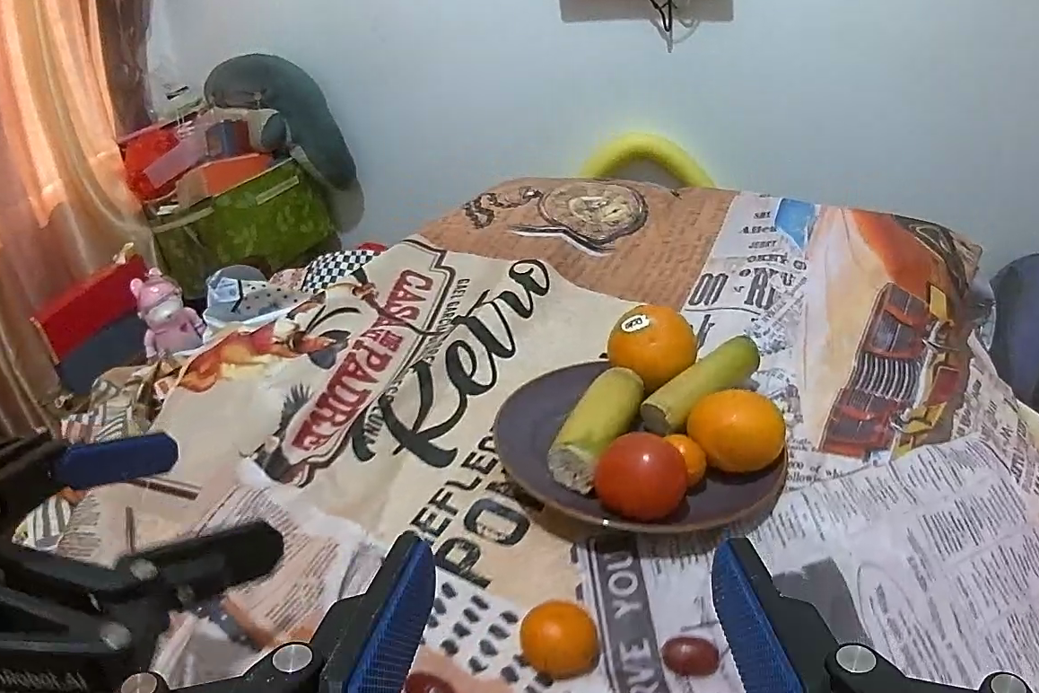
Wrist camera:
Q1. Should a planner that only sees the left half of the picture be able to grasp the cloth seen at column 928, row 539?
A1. no

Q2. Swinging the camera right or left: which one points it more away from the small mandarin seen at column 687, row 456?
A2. left

